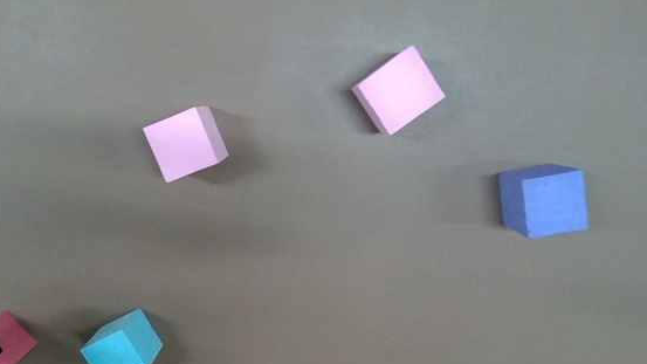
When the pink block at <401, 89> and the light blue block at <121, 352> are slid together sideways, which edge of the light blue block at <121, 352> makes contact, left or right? right
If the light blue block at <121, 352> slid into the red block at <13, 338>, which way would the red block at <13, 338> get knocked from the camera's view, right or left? left
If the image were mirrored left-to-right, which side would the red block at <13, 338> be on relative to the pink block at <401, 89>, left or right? right
